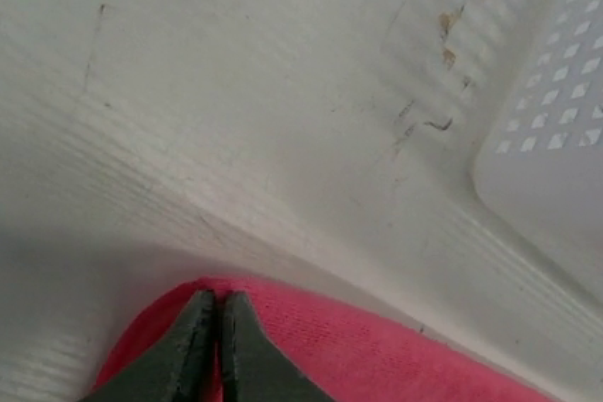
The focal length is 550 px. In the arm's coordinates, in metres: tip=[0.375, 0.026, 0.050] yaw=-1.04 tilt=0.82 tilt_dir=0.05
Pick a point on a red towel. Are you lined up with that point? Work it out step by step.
Red towel: pixel (367, 360)
Going straight down, the gripper lands at: (172, 266)
Offset right in the picture ≈ 0.063 m
Offset up in the picture ≈ -0.036 m
Picture right, in the arm's axes = (cos(yaw), sin(yaw)) = (cos(-1.04), sin(-1.04)) = (0.506, -0.862)
Picture up, in the arm's axes = (-sin(yaw), cos(yaw)) = (0.862, 0.506)
Move = offset right × picture right + offset up × picture up = 0.063 × (0.506, -0.862) + (-0.036) × (0.862, 0.506) = (0.001, -0.073) m
Target = tip + move = (0.375, 0.026) + (0.001, -0.073) = (0.376, -0.047) m
Length of the move = √(0.001² + (-0.073)²) = 0.073 m
Lined up (within 0.02 m)? 0.073 ≥ 0.02, so no
